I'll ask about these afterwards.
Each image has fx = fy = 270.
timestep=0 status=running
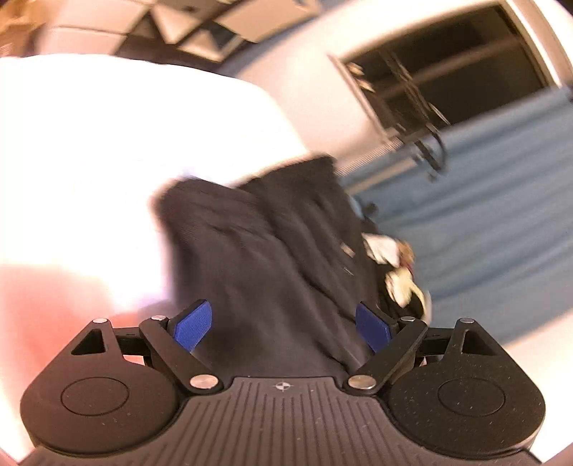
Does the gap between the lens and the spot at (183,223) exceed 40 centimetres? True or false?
false

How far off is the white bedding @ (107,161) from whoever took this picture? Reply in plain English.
Looks like 17.7 centimetres.

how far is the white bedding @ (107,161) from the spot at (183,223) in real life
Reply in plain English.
8.6 centimetres or so.

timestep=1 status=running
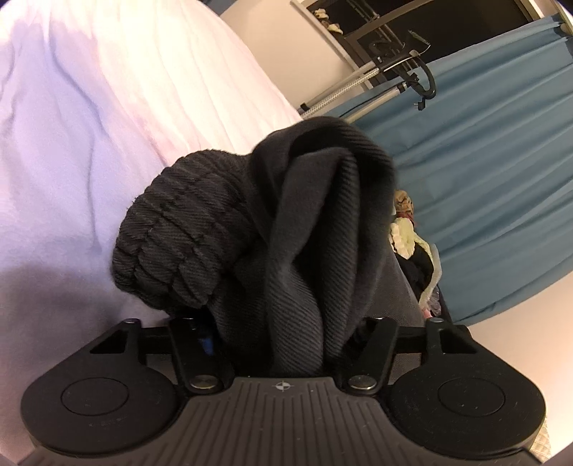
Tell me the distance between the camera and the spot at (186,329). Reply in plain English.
8.8 centimetres, roughly.

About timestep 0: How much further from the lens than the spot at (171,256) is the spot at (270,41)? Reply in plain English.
114.5 centimetres farther.

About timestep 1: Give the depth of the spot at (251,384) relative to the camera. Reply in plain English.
I'd estimate 6.2 centimetres.

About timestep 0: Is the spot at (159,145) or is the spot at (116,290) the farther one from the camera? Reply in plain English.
That would be the spot at (159,145).

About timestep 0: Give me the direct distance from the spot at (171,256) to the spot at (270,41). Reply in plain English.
~170.5 centimetres

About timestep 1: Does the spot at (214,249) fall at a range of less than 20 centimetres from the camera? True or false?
true

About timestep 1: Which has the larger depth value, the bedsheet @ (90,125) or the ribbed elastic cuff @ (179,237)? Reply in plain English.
The farther one is the bedsheet.

